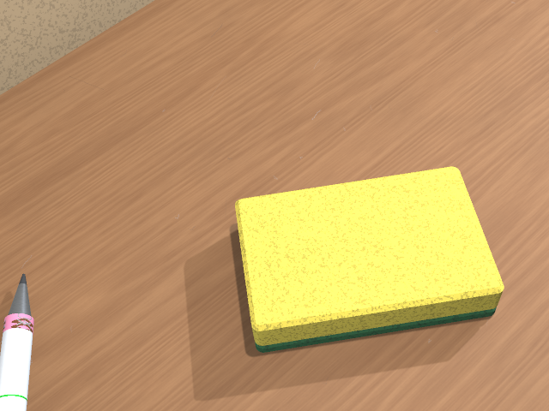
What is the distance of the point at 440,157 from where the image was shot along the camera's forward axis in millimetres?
381

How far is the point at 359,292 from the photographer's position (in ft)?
1.014

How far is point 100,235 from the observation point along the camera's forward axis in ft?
1.199

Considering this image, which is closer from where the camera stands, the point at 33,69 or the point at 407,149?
the point at 407,149

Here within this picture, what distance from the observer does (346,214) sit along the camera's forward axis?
0.334 meters

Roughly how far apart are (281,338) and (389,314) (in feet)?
0.156

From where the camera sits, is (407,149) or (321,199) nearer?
(321,199)

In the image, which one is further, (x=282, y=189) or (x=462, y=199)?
(x=282, y=189)

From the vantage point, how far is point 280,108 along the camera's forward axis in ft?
1.344

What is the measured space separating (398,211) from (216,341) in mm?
102

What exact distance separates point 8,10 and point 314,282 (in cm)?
23.6

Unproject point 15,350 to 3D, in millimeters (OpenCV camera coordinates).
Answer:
(-113, 64, 316)

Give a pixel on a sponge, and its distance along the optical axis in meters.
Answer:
(364,259), 0.319 meters

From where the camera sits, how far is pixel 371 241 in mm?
324

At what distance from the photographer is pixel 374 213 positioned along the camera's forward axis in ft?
1.093

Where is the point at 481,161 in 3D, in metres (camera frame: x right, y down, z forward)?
(0.108, -0.023, 0.378)

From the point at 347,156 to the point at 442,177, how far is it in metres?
0.060

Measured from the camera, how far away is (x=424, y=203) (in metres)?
0.335
